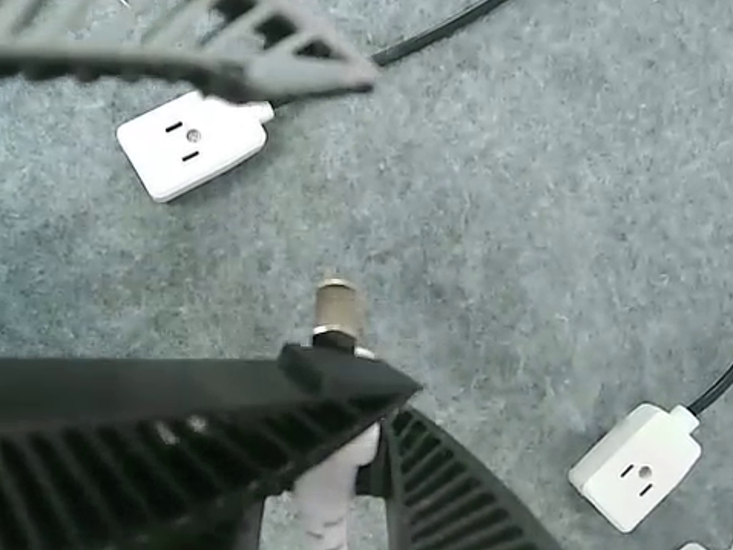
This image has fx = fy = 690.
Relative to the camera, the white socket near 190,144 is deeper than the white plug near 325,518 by 142 mm.
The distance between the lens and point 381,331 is 287 mm.
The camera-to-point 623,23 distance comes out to 302 mm.
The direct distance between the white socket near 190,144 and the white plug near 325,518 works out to 178 mm.
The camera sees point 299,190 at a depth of 284 mm.
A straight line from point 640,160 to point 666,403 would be 108 mm long.
